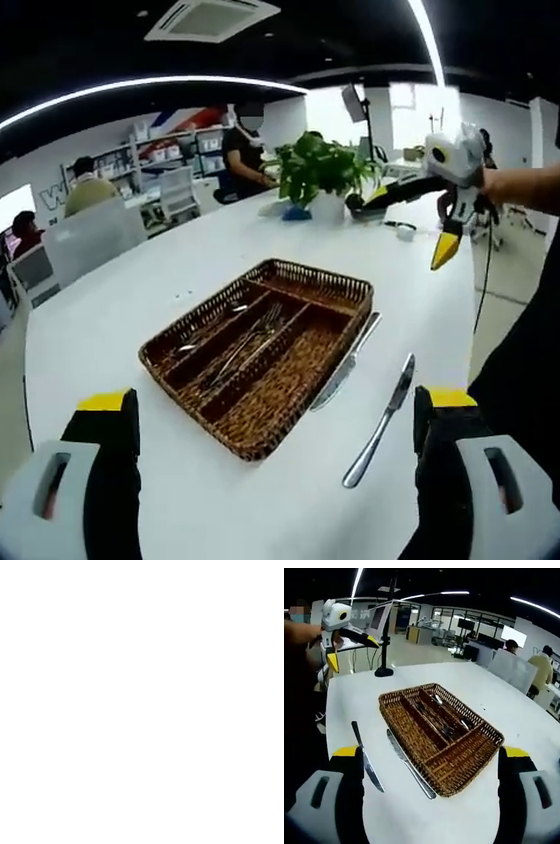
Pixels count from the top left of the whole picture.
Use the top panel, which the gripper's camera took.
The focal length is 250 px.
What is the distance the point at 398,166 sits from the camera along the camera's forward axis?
9.091ft

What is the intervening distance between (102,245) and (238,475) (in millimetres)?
1085

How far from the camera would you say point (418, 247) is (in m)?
0.640

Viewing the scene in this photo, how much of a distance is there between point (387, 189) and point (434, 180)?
76mm

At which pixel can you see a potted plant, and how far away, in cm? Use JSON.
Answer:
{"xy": [320, 175], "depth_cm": 73.8}

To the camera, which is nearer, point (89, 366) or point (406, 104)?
point (89, 366)

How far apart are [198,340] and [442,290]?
51.7 centimetres

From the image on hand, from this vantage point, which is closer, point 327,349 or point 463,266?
point 327,349

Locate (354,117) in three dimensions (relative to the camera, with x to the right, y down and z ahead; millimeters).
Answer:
(707, -1513, 1857)

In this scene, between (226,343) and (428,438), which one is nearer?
(428,438)

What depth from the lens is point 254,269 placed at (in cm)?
52.6

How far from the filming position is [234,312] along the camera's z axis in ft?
1.535

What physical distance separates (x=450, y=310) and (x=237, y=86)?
5.922 meters

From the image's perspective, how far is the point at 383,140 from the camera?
4382mm

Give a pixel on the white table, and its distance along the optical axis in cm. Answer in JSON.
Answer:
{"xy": [127, 315], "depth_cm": 50.9}

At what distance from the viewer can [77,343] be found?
0.425 m

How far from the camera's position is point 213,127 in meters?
4.544

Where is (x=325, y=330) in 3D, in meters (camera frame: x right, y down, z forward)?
(0.075, 0.084, 0.401)

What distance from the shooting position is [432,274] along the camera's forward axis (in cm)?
51.8
